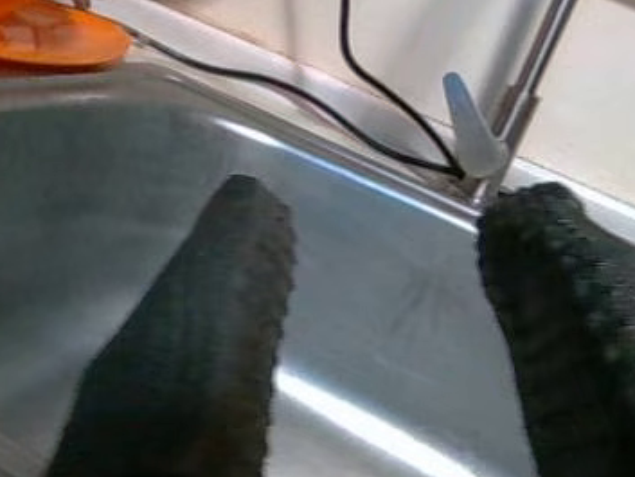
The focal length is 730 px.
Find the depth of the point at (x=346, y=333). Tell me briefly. Roughly 20 inches.
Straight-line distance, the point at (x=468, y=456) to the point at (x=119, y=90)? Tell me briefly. About 13 inches, straight-line.
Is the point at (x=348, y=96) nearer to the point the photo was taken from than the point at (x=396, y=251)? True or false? false
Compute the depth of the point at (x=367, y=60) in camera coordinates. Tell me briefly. Roughly 23 inches.
